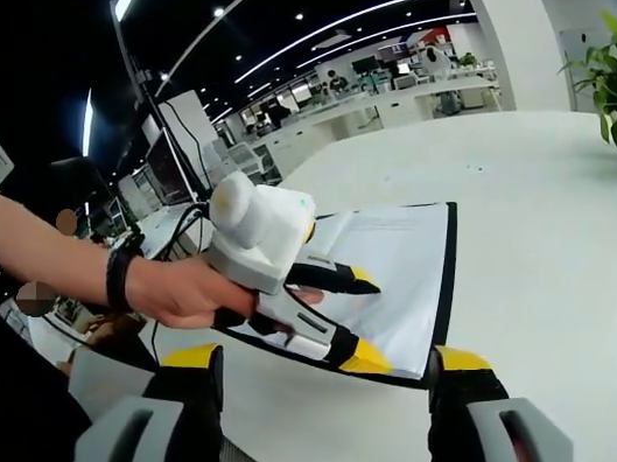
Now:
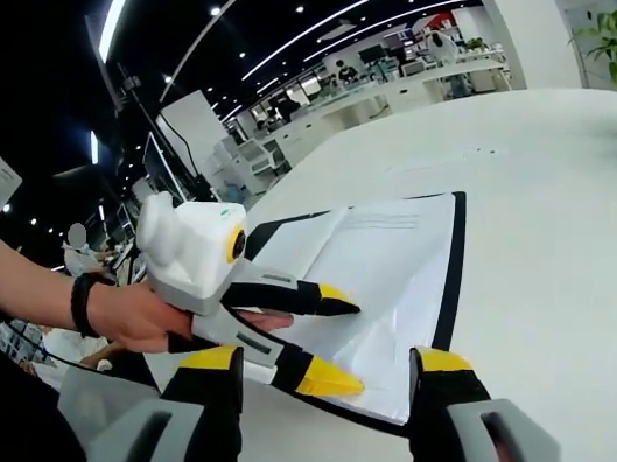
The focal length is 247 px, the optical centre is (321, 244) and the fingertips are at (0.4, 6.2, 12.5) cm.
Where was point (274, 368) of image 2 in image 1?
[329, 345]
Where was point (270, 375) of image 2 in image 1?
[323, 352]
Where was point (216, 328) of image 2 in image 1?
[280, 306]
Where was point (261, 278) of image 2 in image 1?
[307, 259]
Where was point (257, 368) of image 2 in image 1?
[312, 344]
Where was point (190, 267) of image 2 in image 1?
[271, 249]
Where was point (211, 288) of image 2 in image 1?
[287, 269]
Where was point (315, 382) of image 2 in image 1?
[360, 359]
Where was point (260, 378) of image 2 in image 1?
[313, 355]
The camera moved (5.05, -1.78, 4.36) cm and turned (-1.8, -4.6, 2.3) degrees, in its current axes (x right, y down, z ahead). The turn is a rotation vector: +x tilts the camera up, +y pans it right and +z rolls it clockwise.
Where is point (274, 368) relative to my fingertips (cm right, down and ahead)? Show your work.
Match in image 1: (329, 345)
Lens distortion: significant, but it mostly cancels in the depth
Without the rotation = (329, 345) rotated by (1.8, 4.6, -2.3) degrees = (353, 336)
Disparity in x = 353 − 274 = 79 px
Pixels from centre = 353 − 321 = 32 px
Depth = (focal length × move right − pixels from centre × move ahead) / disparity = (247 × 5.05 − 32 × 4.36) / 79 = (1247.35 − 139.52) / 79 = 1107.83 / 79 = 14.0 cm
Right of the camera ≈ -3.0 cm
Down from the camera ≈ 7.8 cm
Offset = (right, down, depth) − fingertips = (-3.0, 7.8, 14.0) − (0.4, 6.2, 12.5) = (-3.4, 1.6, 1.5) cm
Between the fingers? no
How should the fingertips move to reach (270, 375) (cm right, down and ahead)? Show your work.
Match in image 1: (323, 352)
Lens distortion: too large to triangulate
Depth by eye ≈ 14.5 cm
Right of the camera ≈ -3.4 cm
Down from the camera ≈ 8.7 cm
Offset = (right, down, depth) − fingertips = (-3.4, 8.7, 14.5) − (0.4, 6.2, 12.5) = (-3.8, 2.5, 2.0) cm
Between the fingers? no
